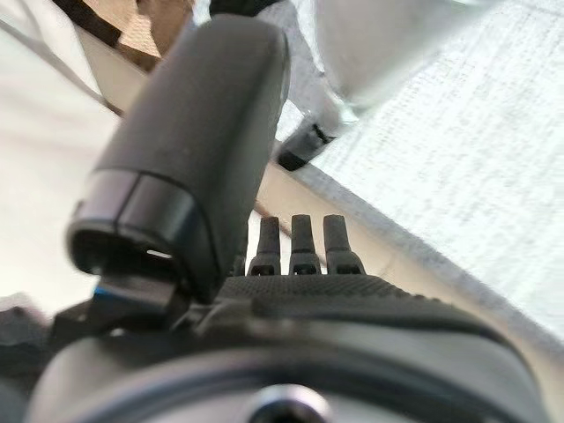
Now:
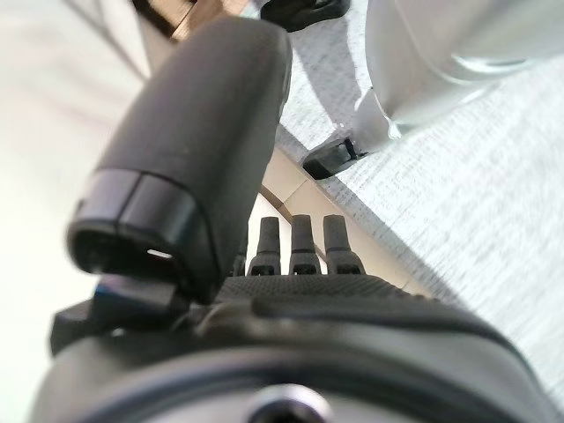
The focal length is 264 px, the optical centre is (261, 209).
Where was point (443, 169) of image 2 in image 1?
[415, 138]
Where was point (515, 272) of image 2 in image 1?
[501, 228]
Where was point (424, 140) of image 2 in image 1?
[391, 112]
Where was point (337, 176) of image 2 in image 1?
[312, 163]
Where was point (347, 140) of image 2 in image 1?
[315, 126]
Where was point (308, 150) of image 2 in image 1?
[280, 141]
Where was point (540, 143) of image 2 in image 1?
[507, 96]
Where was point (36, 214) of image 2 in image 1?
out of view
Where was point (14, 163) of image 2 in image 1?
out of view
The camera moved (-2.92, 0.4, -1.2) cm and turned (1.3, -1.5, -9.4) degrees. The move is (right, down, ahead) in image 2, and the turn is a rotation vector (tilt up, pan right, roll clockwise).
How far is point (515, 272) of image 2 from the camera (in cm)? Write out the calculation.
Match in image 1: (501, 228)
Lens distortion: small
With the camera's turn undone = (501, 228) rotated by (-1.3, 1.5, 9.4) degrees = (508, 275)
Disparity in x = 508 − 515 = -7 px, too small to triangulate
Depth by eye ≈ 59.4 cm
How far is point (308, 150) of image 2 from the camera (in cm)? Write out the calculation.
Match in image 1: (280, 141)
Lens distortion: small
With the camera's turn undone = (280, 141) rotated by (-1.3, 1.5, 9.4) degrees = (297, 152)
Disparity in x = 297 − 308 = -11 px
Pixels from centre = 297 − 261 = 36 px
Depth = (focal length × move right − pixels from centre × move ahead) / disparity = (264 × (-2.92) − 36 × (-1.2)) / (-11) = (-770.88 − (-43.2)) / (-11) = -727.68 / (-11) = 66.2 cm
